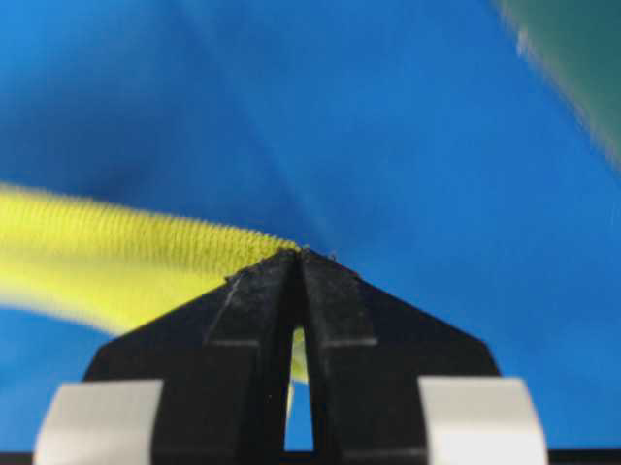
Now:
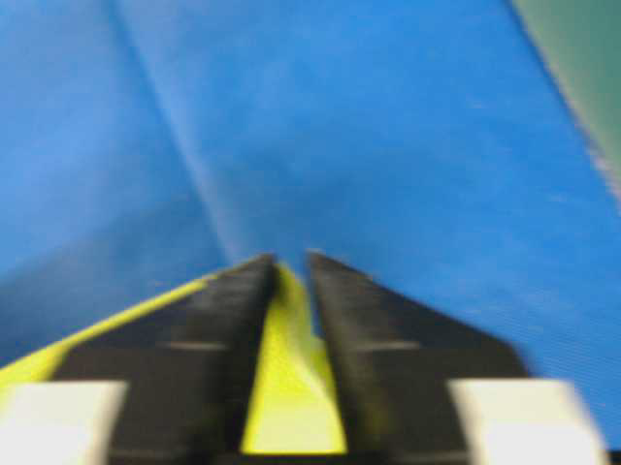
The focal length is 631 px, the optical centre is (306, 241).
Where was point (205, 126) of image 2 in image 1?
[220, 35]
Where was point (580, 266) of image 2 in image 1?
[496, 106]
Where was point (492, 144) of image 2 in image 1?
[427, 30]
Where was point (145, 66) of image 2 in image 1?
out of view
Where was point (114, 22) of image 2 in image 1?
out of view
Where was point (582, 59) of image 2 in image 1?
out of view
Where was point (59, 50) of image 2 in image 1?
out of view
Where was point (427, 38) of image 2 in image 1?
out of view
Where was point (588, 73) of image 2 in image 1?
out of view
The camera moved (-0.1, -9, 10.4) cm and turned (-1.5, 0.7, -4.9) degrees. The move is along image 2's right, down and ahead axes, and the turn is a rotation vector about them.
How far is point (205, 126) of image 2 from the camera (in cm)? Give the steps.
Match in image 1: (220, 35)
Lens distortion: small
With the camera's turn undone = (220, 35) rotated by (1.5, -0.7, 4.9) degrees = (230, 9)
Parallax in y = 9 - 126 = -117 px
Pixels from centre = 9 - 241 = -232 px
Depth = (focal length * move down - pixels from centre * move ahead) / parallax = (631 * (-9) - (-232) * 10.4) / (-117) = (-5679 - (-2412.8)) / (-117) = -3266.2 / (-117) = 27.9 cm
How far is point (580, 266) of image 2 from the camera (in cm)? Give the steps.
Match in image 1: (496, 106)
Lens distortion: small
With the camera's turn undone = (496, 106) rotated by (1.5, -0.7, 4.9) degrees = (500, 106)
Parallax in y = 106 - 266 = -160 px
Pixels from centre = 106 - 241 = -135 px
Depth = (focal length * move down - pixels from centre * move ahead) / parallax = (631 * (-9) - (-135) * 10.4) / (-160) = (-5679 - (-1404)) / (-160) = -4275 / (-160) = 26.7 cm
